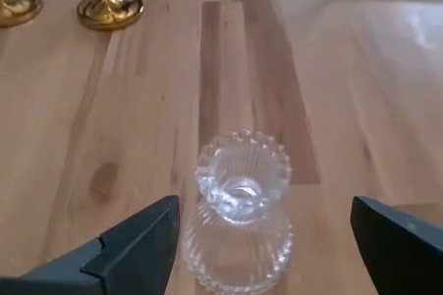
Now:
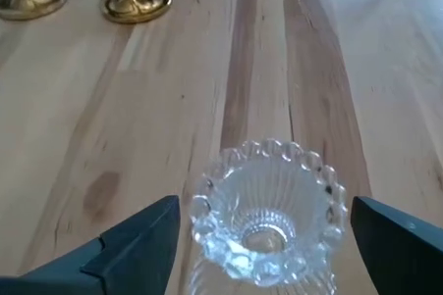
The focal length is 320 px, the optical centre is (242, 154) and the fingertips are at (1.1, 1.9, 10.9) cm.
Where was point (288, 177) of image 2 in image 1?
[254, 154]
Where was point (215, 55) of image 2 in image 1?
[187, 58]
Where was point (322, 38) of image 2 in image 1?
[276, 41]
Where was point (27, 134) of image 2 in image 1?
[29, 134]
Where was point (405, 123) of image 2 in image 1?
[342, 112]
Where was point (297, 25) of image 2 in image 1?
[255, 30]
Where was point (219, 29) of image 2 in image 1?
[188, 34]
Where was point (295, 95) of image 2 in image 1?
[256, 91]
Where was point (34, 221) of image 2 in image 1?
[49, 208]
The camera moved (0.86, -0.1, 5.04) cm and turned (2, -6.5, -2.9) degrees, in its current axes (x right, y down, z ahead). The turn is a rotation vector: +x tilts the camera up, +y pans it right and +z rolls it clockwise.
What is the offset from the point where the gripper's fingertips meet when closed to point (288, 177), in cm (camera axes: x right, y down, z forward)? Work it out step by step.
Match in image 1: (254, 154)
Lens distortion: small
Corrected for the turn = (254, 154) rotated by (-2, 6.5, 2.9) degrees = (290, 167)
Shift in y = 167 - 177 = -10 px
Pixels from centre = 167 - 154 = 13 px
Depth = (focal length * move down - pixels from centre * move ahead) / shift = (320 * (-0.1) - 13 * 5.04) / (-10) = (-32 - 65.52) / (-10) = -97.52 / (-10) = 9.8 cm
Right of the camera = (x - centre x) * depth / focal length = (288 - 242) * 9.8 / 320 = 1.4 cm
Down from the camera = (y - centre y) * depth / focal length = (177 - 154) * 9.8 / 320 = 0.7 cm
Offset = (right, down, depth) - fingertips = (1.4, 0.7, 9.8) - (1.1, 1.9, 10.9) = (0.3, -1.2, -1.1) cm
Between the fingers? maybe
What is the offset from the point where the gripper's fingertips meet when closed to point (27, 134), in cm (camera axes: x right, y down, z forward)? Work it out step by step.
Match in image 1: (29, 134)
Lens distortion: small
Corrected for the turn = (29, 134) rotated by (-2, 6.5, 2.9) degrees = (79, 137)
Shift in x = 79 - 27 = 52 px
Pixels from centre = 79 - 242 = -163 px
Depth = (focal length * move right - pixels from centre * move ahead) / shift = (320 * 0.86 - (-163) * 5.04) / 52 = (275.2 - (-821.52)) / 52 = 1096.72 / 52 = 21.1 cm
Right of the camera ~ -14.4 cm
Down from the camera ~ -1.3 cm
Offset = (right, down, depth) - fingertips = (-14.4, -1.3, 21.1) - (1.1, 1.9, 10.9) = (-15.5, -3.2, 10.2) cm
Between the fingers? no
